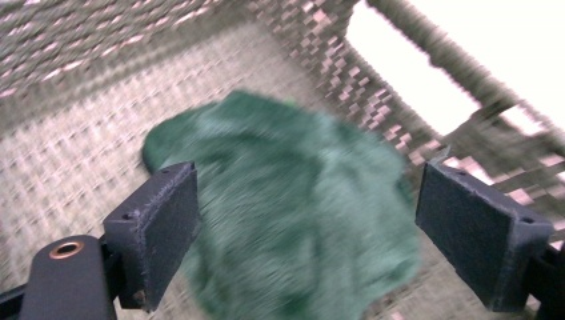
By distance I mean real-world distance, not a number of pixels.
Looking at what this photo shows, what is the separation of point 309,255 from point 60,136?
0.706 ft

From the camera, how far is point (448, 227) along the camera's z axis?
8.2cm

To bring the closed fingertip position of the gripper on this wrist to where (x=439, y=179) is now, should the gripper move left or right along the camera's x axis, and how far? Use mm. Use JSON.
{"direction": "right", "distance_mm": 37}

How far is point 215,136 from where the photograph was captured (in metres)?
0.208

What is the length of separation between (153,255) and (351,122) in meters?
0.181

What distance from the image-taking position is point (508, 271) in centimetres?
6.4

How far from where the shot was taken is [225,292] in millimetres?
170

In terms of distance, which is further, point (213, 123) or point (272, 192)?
point (213, 123)

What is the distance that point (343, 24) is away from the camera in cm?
17.6

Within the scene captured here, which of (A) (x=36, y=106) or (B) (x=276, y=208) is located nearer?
(B) (x=276, y=208)

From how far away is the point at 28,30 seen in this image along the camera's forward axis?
0.699 ft

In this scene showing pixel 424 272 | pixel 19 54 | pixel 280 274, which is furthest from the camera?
pixel 19 54

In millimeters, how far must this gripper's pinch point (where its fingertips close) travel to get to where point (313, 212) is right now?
66

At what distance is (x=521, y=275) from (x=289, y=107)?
17.3 cm

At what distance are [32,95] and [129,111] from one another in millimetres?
87

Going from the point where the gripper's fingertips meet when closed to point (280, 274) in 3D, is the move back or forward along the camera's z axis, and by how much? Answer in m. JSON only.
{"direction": "forward", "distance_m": 0.050}

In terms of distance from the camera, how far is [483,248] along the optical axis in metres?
0.070

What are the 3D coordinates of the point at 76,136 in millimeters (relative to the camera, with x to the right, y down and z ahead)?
(-164, -19, 228)

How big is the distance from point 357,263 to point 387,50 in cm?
19.5

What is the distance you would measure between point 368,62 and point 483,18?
0.194m

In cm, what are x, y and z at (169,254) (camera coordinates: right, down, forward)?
(-3.1, 2.6, 7.9)

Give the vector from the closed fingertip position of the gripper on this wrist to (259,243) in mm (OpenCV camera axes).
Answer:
(-23, 42, 57)

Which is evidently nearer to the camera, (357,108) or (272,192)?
(272,192)

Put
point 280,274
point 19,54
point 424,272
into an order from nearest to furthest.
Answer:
1. point 280,274
2. point 424,272
3. point 19,54

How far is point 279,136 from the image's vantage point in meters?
0.205

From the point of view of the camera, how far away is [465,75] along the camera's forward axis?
0.117 m

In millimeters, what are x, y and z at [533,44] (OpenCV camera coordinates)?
(234, -108, 267)
